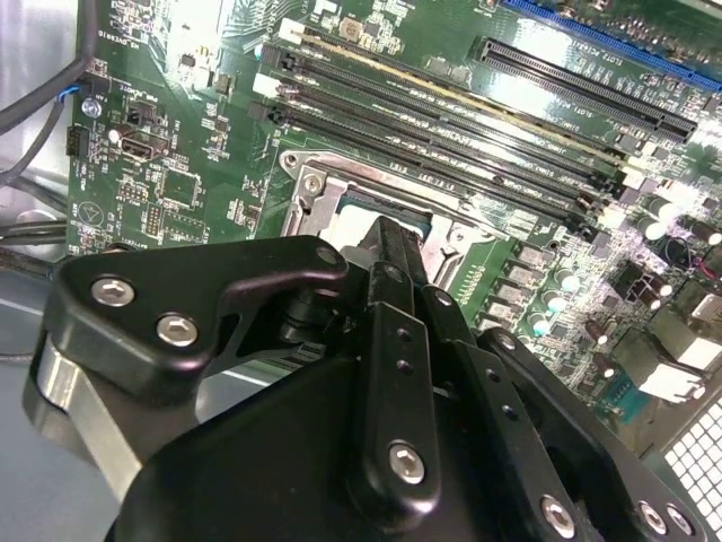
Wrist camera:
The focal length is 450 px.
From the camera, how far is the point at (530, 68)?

17.2 centimeters.

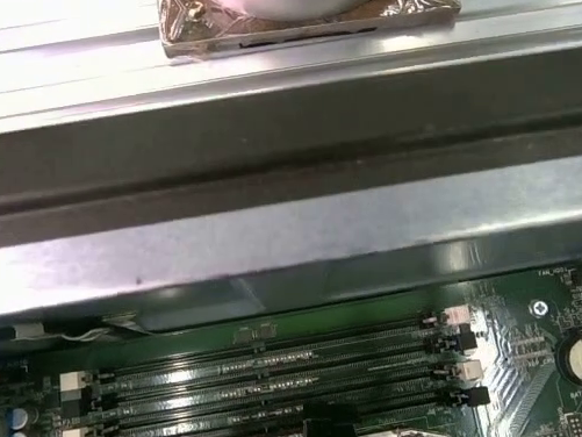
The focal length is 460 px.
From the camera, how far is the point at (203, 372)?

18.6 centimeters.

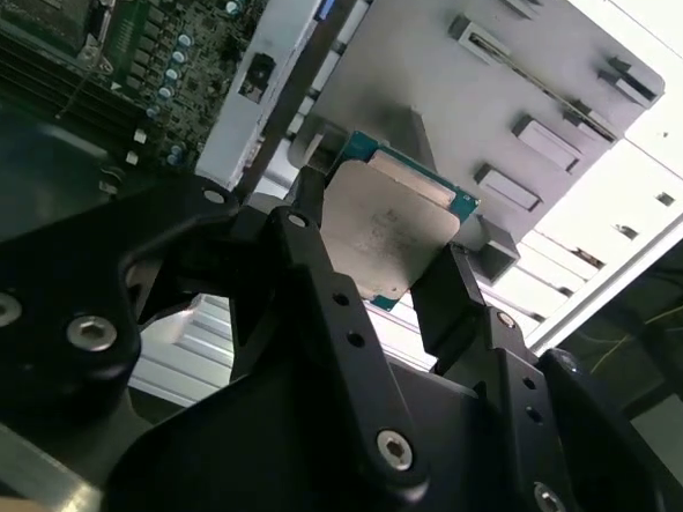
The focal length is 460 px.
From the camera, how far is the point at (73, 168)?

33.7 centimeters.

